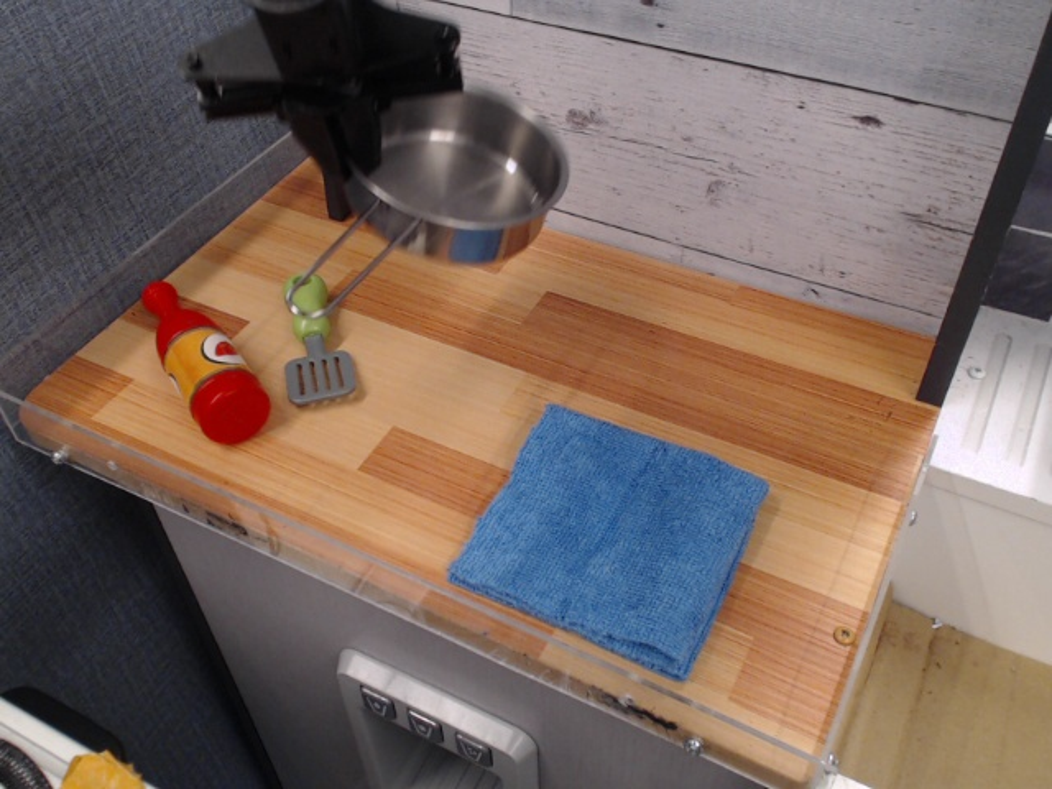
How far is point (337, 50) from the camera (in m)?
0.353
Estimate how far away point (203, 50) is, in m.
0.371
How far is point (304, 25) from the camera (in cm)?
34.0
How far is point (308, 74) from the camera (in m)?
0.364
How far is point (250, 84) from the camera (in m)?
0.387
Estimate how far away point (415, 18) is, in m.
0.370
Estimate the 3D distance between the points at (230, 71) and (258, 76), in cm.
1.1
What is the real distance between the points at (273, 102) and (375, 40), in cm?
4.9
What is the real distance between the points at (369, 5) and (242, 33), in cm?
4.8
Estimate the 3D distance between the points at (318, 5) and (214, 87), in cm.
7.7
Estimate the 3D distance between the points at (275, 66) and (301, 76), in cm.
1.1
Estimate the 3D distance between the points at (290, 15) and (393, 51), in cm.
5.2
